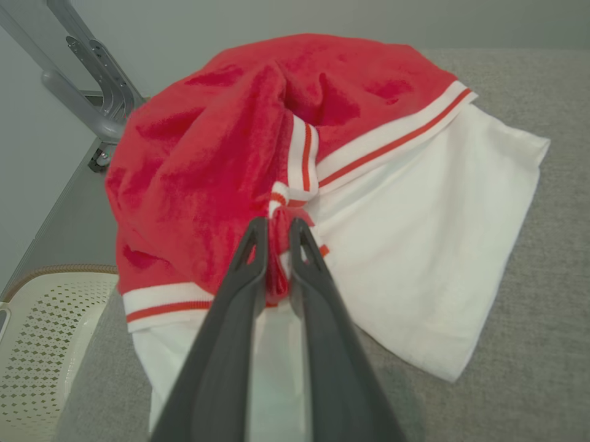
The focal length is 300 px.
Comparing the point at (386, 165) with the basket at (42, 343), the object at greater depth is the basket at (42, 343).
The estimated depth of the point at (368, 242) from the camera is 145 millimetres.
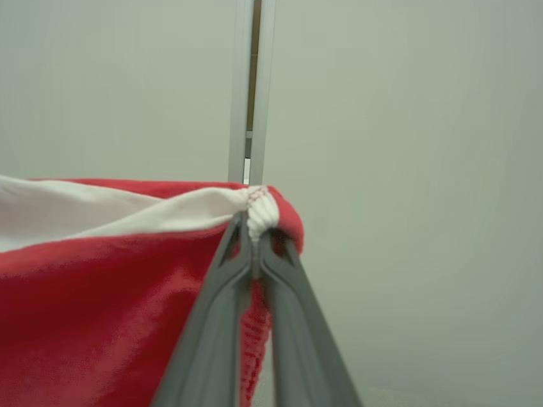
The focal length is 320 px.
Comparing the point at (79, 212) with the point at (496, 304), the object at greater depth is the point at (496, 304).
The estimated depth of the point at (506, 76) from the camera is 646 millimetres.
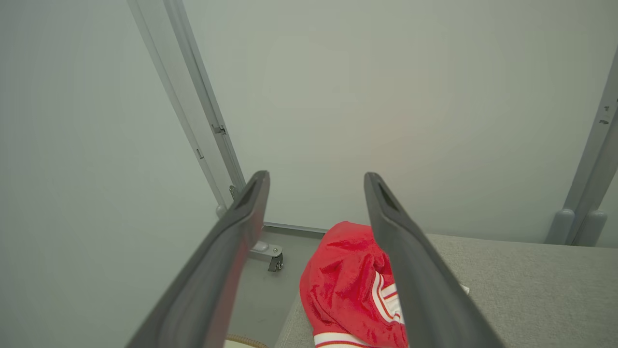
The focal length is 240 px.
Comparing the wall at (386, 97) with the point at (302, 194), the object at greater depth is the point at (302, 194).
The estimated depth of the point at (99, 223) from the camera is 500 millimetres.
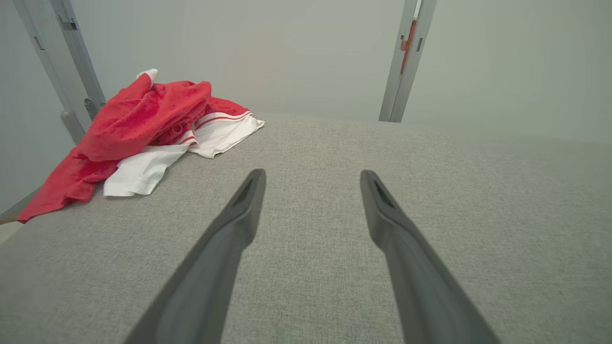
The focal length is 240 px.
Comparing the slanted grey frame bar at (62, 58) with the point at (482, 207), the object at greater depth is the slanted grey frame bar at (62, 58).
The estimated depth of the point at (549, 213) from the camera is 253 millimetres.
